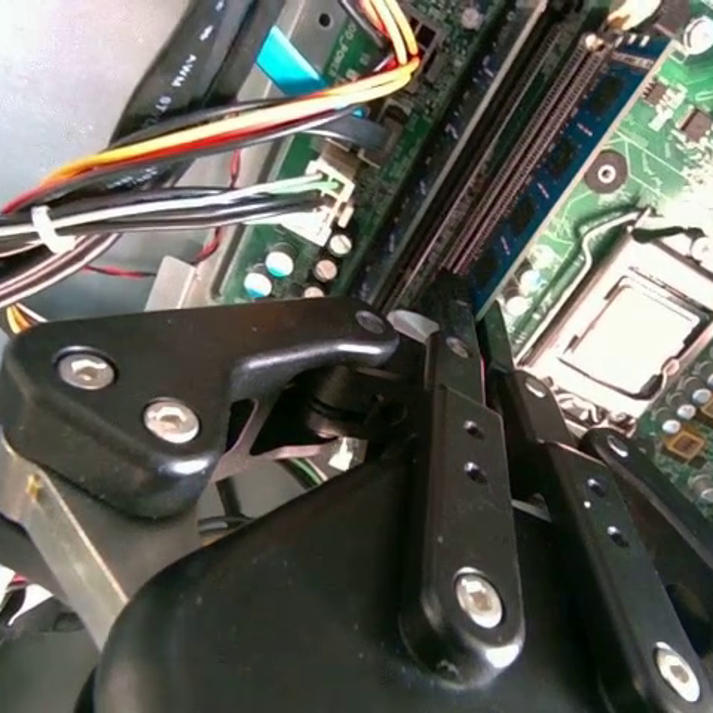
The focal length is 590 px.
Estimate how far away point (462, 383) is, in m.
0.120
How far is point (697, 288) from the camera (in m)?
0.178
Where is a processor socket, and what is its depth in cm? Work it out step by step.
Position in the image: (649, 308)
Edge pixels: (575, 396), (691, 260)
Span in pixels = √((691 - 575)² + (396 - 260)²) = 179 px
Real span ≈ 5.6 cm
Distance = focal length × real span / span in pixels = 590 × 5.6 / 179 = 18.5 cm
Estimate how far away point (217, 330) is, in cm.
9.4
